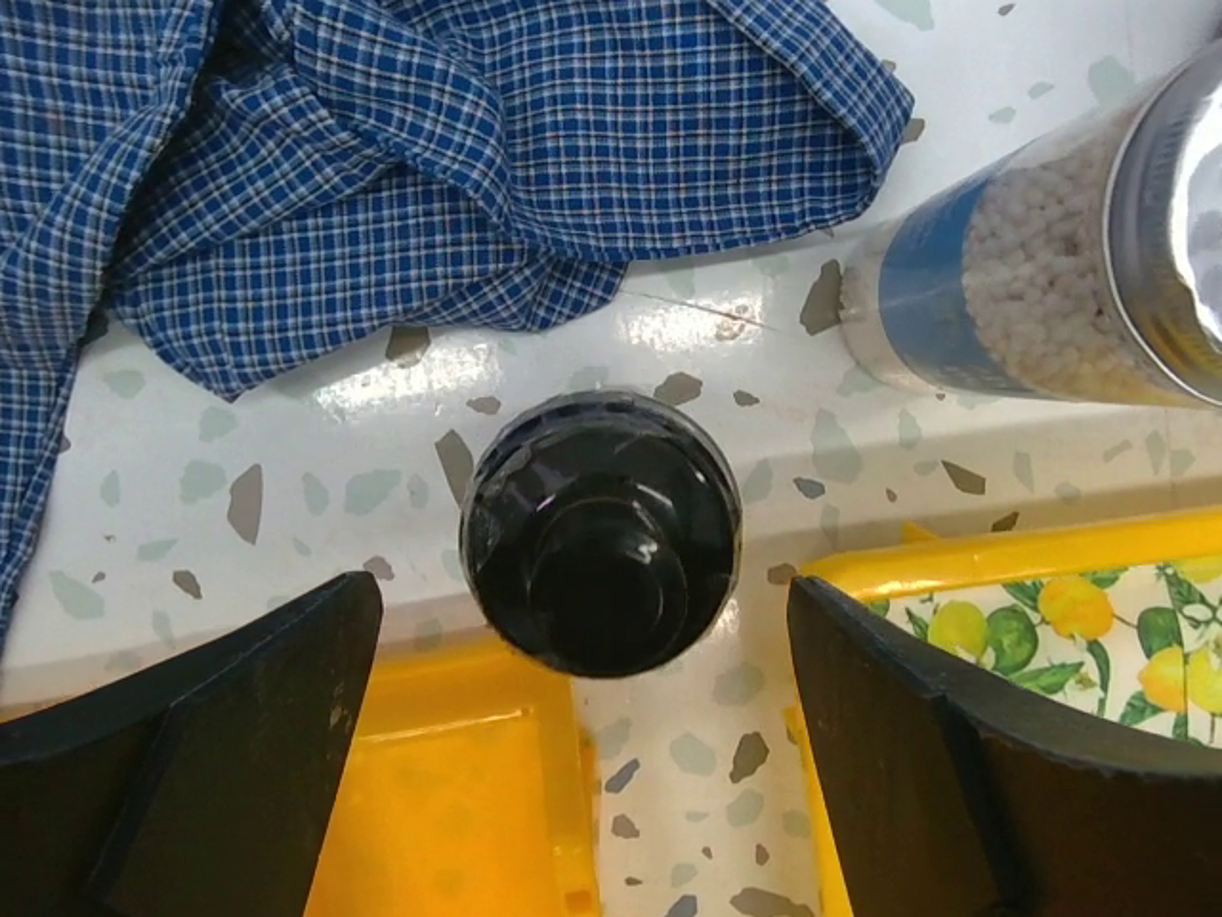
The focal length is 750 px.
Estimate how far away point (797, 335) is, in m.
0.250
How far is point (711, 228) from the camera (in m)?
0.222
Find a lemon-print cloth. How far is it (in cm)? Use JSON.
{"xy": [1121, 644], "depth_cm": 24.4}
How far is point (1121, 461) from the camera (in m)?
0.257
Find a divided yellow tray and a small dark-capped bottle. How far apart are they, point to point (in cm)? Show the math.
Divided yellow tray: pixel (464, 807), depth ≈ 26.7 cm
Small dark-capped bottle: pixel (604, 511), depth ≈ 12.0 cm
Gap in the image plane ≈ 12.8 cm
Depth gap = 26.7 − 12.0 = 14.7 cm
Distance = √(gap in the image plane² + depth gap²) = √(12.8² + 14.7²) = 19.5 cm
